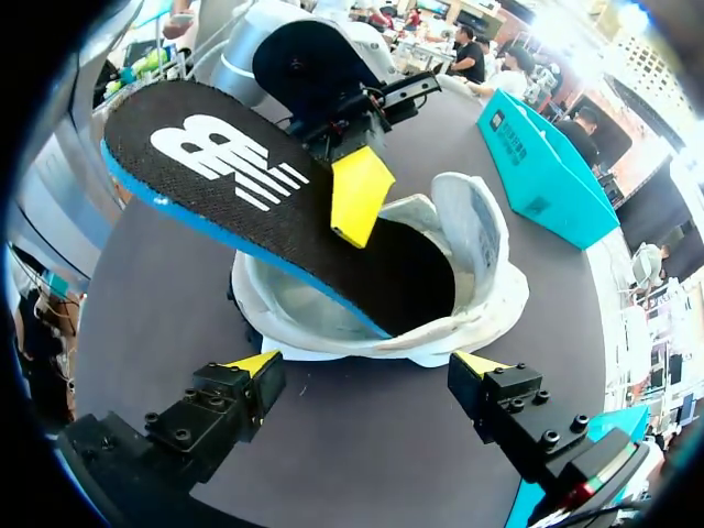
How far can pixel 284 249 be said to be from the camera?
0.226 ft

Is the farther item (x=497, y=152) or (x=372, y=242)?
(x=497, y=152)

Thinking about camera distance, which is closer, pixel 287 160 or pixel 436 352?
pixel 287 160

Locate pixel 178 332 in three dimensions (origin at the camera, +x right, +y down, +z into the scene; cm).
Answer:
(-18.9, 6.2, 16.7)

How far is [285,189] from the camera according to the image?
0.074m

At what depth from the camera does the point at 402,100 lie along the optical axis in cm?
11.6

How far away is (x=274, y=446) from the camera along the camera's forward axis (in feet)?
0.493

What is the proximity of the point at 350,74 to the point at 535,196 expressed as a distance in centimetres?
36.9

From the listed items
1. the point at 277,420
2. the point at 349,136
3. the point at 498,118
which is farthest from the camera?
the point at 498,118

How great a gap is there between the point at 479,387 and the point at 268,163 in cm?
11.5

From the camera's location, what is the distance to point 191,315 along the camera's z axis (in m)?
0.179

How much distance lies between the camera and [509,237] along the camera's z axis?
0.327 m

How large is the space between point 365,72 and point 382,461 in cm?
31.5

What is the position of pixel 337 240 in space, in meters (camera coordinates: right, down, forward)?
(-0.012, -0.012, 0.091)

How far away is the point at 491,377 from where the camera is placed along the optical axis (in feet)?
0.223

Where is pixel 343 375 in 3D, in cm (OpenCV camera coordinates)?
(-2.2, 9.5, 19.4)

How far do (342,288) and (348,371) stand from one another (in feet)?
0.457

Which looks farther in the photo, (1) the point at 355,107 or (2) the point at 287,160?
(1) the point at 355,107

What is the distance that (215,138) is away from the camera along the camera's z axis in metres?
0.052

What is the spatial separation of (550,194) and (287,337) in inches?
17.47

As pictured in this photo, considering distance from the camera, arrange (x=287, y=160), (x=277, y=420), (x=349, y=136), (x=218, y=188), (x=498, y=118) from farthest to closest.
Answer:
(x=498, y=118) > (x=277, y=420) > (x=349, y=136) > (x=287, y=160) > (x=218, y=188)

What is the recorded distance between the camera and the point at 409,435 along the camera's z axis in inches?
7.09

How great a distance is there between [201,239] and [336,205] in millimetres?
215
